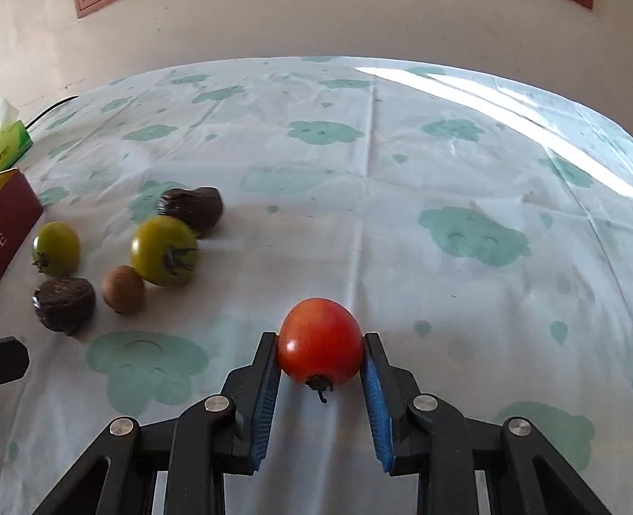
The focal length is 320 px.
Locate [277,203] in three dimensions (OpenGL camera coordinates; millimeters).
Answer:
(-24, 34, -197)

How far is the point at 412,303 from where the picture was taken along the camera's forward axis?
14.6cm

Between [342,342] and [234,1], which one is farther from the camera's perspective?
[234,1]

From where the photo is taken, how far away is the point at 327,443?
4.21 inches

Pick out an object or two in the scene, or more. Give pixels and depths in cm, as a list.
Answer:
- red tomato (320, 342): 10.1 cm

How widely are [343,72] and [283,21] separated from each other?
47.4 cm

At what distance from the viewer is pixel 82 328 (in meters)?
0.141

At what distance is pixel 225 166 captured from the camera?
0.227 m

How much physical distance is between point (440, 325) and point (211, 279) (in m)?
0.116

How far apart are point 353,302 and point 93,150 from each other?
12.88 inches

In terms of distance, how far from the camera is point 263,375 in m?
0.092

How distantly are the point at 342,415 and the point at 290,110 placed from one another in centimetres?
27.1

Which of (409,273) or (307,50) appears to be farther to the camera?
(307,50)

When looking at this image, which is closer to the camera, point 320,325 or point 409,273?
point 320,325

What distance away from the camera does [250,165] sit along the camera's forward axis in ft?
0.743

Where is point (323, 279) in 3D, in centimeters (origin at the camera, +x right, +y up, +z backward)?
(0.3, -1.1, -15.8)

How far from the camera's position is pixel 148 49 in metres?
0.730

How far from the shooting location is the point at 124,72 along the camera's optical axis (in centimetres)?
79.0
